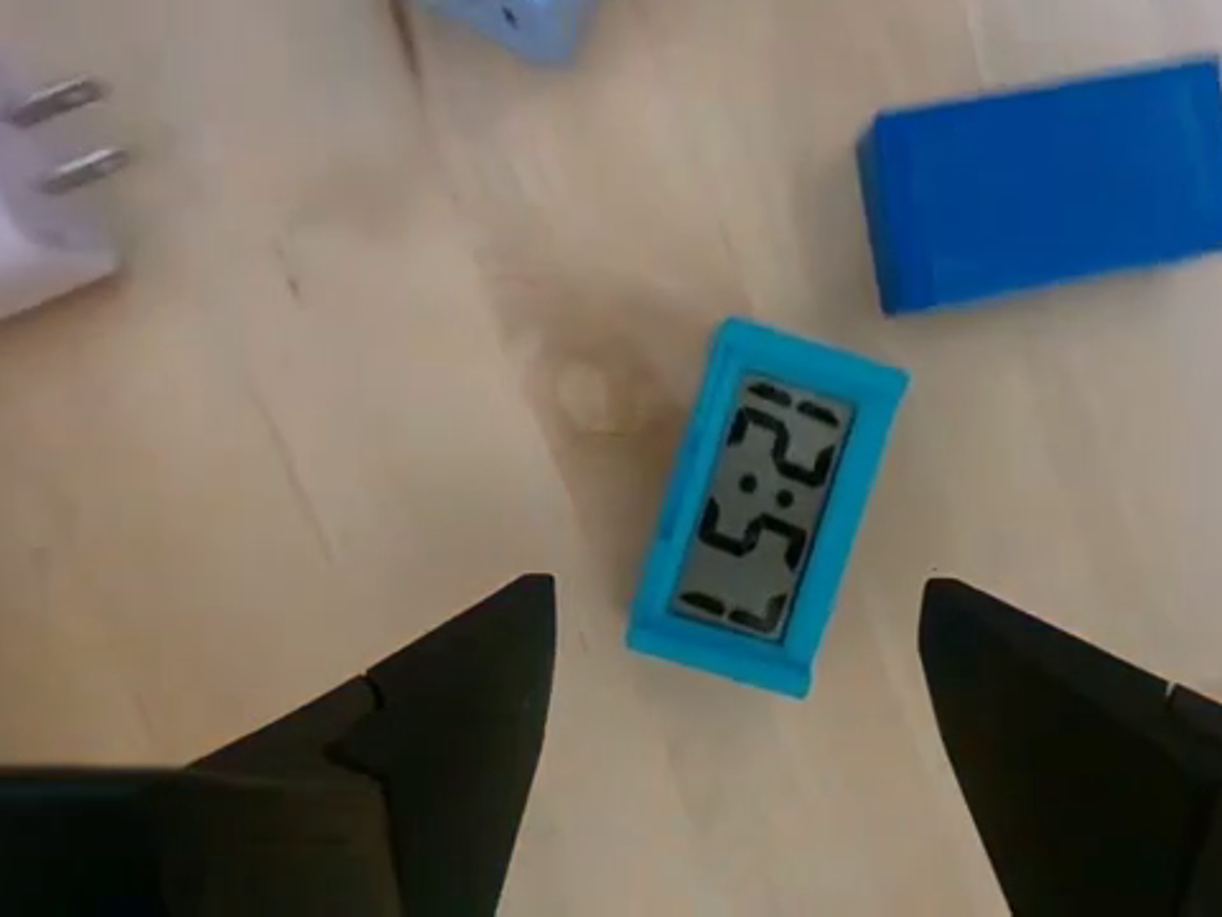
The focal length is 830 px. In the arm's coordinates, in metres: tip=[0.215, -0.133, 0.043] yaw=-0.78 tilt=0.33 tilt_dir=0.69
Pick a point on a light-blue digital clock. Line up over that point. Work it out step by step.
Light-blue digital clock: at (765, 500)
Going straight down, the gripper lands at: (706, 565)
Offset right in the image ~ 0.011 m
Offset up in the image ~ 0.012 m
Image right, in the arm's axes = (cos(yaw), sin(yaw)) = (cos(-0.78), sin(-0.78)) = (0.711, -0.703)
Image up, in the arm's axes = (-sin(yaw), cos(yaw)) = (0.703, 0.711)
Move = offset right * image right + offset up * image up = 0.011 * (0.711, -0.703) + 0.012 * (0.703, 0.711) = (0.016, 0.001) m
Target = tip + move = (0.215, -0.133) + (0.016, 0.001) = (0.231, -0.132) m
Distance to move = sqrt(0.016**2 + 0.001**2) = 0.016 m
Lined up to begin with (within 0.02 m)? 0.016 < 0.02, so yes
